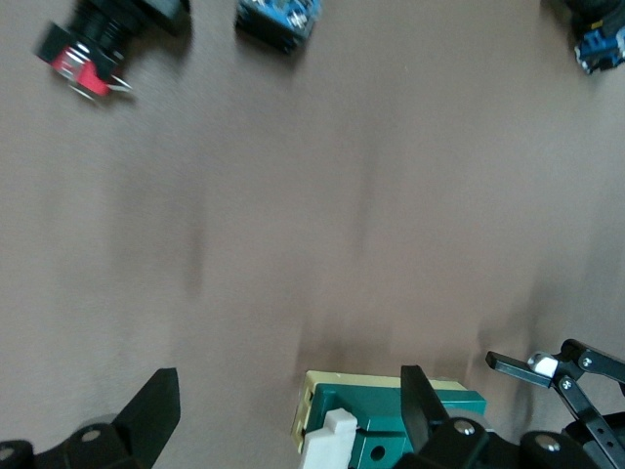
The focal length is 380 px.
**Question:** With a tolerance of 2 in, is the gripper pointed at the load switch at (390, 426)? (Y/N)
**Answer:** N

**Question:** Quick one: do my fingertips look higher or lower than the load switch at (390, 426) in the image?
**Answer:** higher

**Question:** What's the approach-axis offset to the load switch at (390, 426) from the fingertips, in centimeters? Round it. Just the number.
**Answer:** 2

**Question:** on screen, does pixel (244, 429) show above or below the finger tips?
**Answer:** below

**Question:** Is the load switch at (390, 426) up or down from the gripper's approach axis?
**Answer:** down

